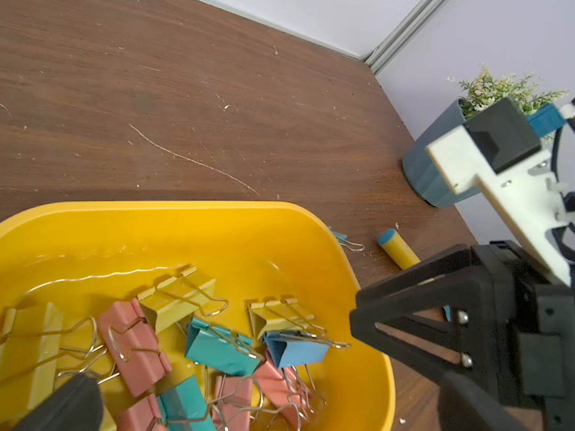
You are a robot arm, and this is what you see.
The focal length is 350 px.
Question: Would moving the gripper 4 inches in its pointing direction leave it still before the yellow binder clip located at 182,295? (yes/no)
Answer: yes

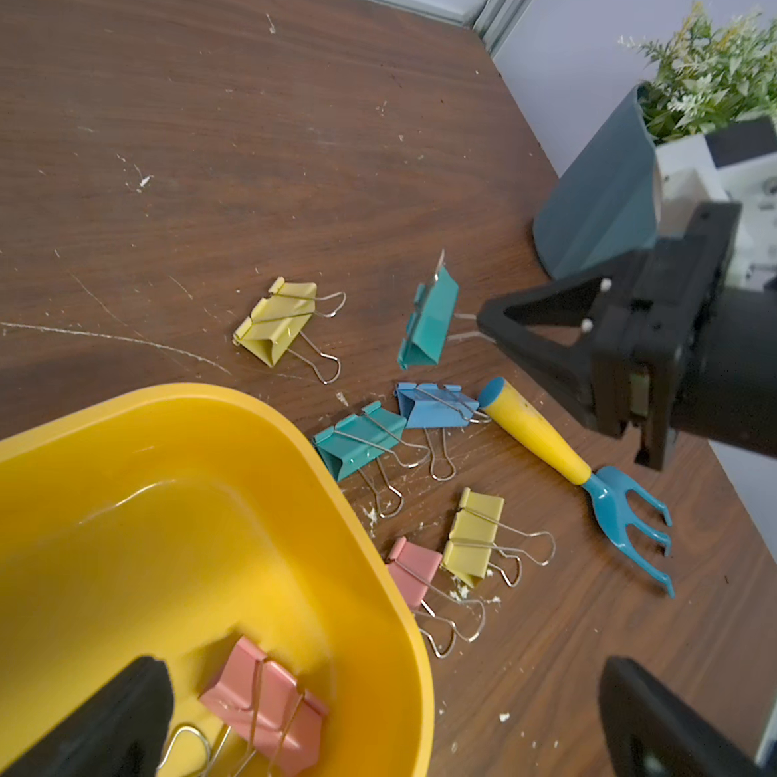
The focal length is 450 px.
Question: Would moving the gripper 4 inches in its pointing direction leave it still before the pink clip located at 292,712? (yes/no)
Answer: no

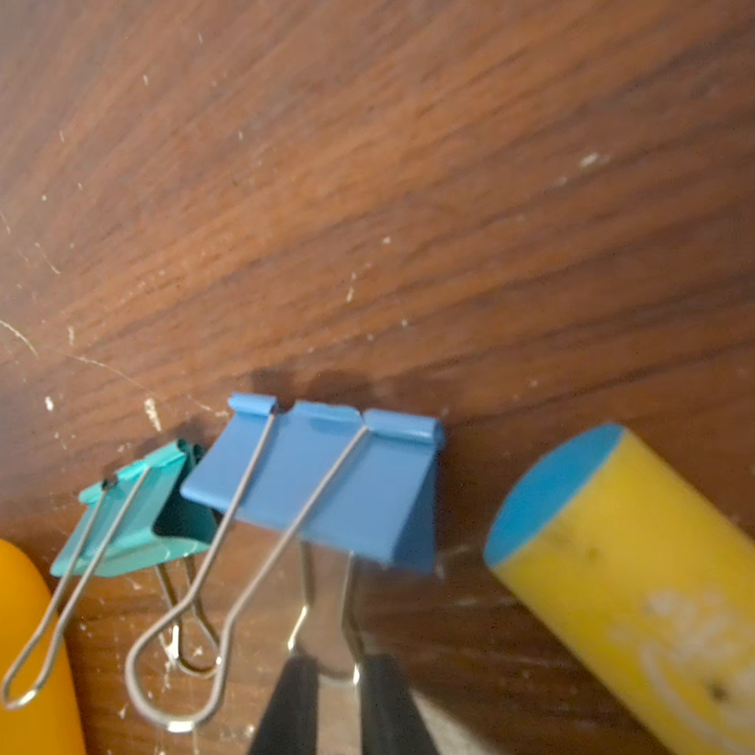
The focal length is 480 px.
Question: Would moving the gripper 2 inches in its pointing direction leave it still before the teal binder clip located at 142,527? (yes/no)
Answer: no

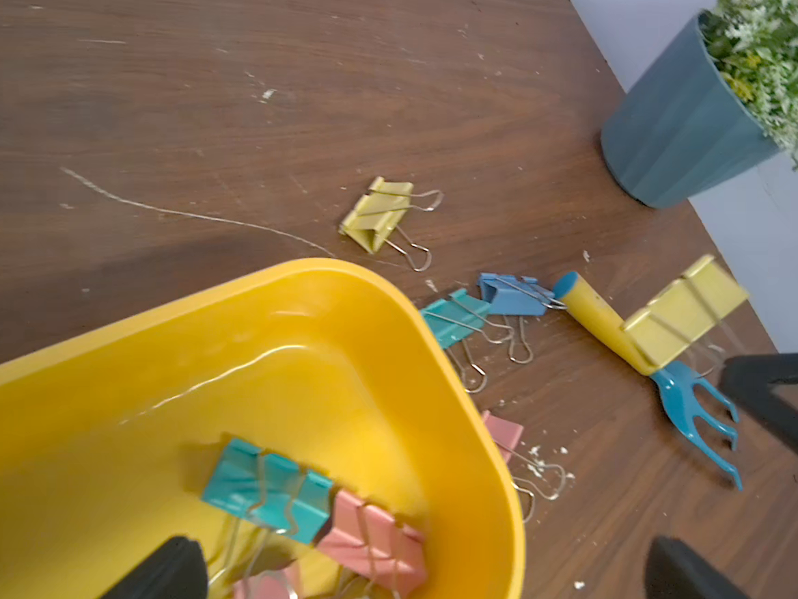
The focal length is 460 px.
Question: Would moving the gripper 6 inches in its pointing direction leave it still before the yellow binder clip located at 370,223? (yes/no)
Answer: yes

